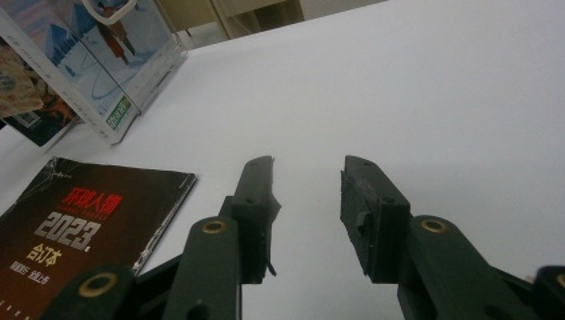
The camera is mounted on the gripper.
Prompt: How far is the surface at (485,120) from me, looking through this camera in centimeters? Round it. Digits only.
Response: 18

Prompt: Tell me the distance from the viewpoint to the surface at (116,178). Measure in centimeters. Round it. Digits only.
Response: 27

Prompt: Report the point-to-point distance between the surface at (485,120) and the surface at (459,176). Measure in centimeters. Round it. Digits only.
Response: 5

